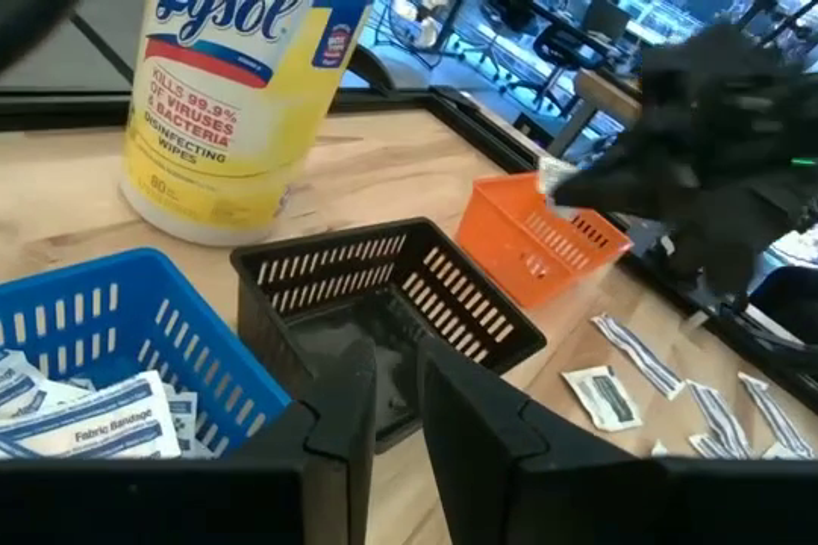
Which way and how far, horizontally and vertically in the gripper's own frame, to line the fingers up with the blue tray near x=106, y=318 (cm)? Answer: Left 12 cm, then down 3 cm.
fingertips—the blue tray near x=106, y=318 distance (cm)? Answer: Roughly 15 cm.
